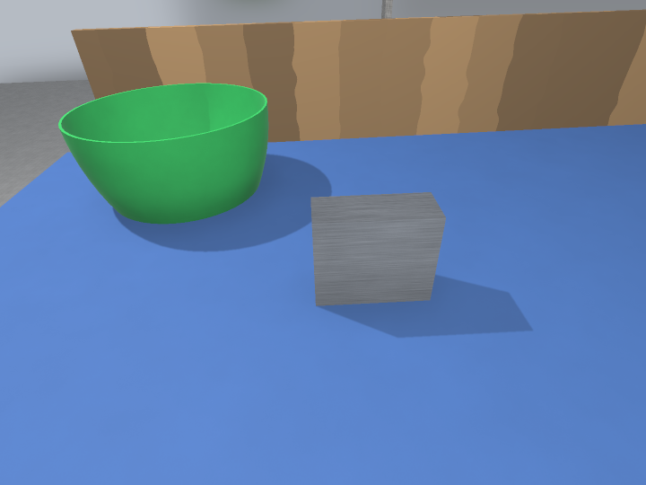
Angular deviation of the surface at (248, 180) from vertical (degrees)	17
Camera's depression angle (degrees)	36
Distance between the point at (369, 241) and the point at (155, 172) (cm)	21.7
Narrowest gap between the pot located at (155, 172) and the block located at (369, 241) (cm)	13.1
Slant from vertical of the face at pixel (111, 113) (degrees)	4
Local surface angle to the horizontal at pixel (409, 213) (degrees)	0
